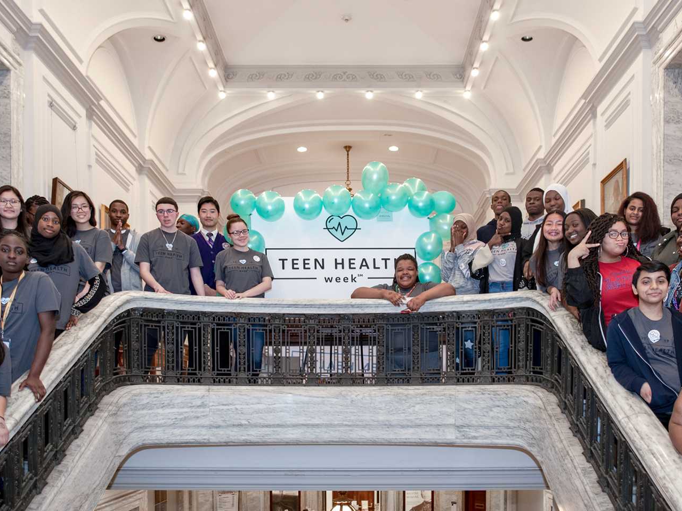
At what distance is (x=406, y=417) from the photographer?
629 centimetres

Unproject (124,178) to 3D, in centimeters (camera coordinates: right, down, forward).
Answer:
(-309, -111, 1222)

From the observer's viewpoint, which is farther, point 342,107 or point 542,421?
point 342,107

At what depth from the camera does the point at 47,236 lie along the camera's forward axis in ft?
17.4

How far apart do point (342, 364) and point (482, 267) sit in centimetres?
134

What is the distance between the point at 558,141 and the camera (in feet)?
39.3

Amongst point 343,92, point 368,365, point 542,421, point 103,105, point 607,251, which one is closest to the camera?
point 607,251

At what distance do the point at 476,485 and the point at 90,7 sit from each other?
6.71 meters

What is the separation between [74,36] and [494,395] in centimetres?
629

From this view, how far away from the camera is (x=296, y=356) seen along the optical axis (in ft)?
24.0

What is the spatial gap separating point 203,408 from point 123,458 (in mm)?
663

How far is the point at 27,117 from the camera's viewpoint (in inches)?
323

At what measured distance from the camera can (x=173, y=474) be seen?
6.67 metres

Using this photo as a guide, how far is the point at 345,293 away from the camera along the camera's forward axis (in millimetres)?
11805

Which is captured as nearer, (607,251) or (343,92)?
(607,251)

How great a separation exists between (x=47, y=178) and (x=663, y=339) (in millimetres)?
6439

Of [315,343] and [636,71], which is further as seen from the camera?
[636,71]

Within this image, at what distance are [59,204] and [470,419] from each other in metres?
4.87

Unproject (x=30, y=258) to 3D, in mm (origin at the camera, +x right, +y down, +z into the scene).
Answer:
(-1932, 22, 5344)

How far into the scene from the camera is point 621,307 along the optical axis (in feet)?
15.2

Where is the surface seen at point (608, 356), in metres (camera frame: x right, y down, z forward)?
(1.34, 0.51, 4.24)

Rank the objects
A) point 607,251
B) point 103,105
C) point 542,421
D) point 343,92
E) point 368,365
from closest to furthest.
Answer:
point 607,251, point 542,421, point 368,365, point 103,105, point 343,92

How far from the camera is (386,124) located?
52.3 feet
